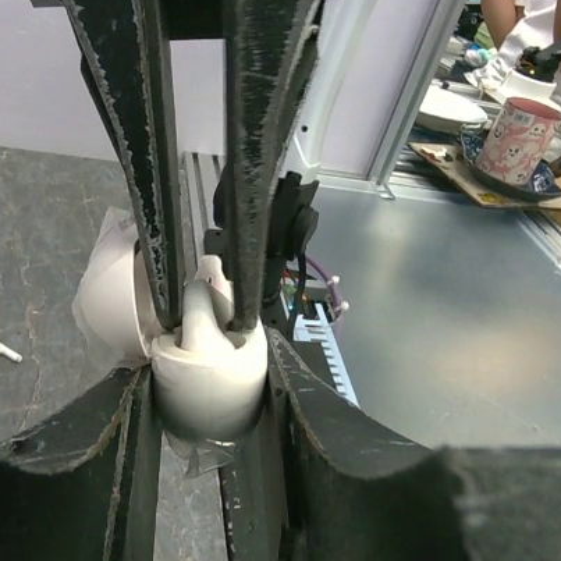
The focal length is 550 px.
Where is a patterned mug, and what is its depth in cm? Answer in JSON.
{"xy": [515, 145], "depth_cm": 83.1}
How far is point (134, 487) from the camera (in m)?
0.081
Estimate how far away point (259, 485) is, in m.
0.392
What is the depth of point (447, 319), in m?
0.595
